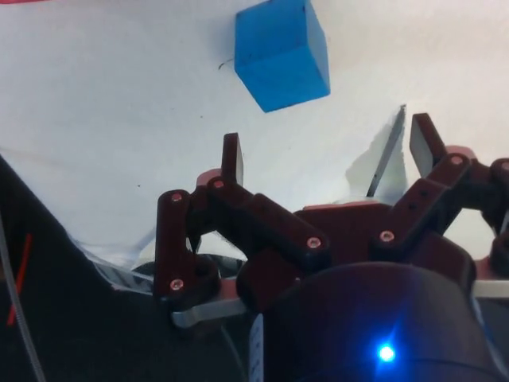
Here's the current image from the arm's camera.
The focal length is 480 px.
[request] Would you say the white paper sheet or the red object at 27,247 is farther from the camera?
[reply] The red object
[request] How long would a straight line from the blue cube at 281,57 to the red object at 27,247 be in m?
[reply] Approximately 0.823 meters
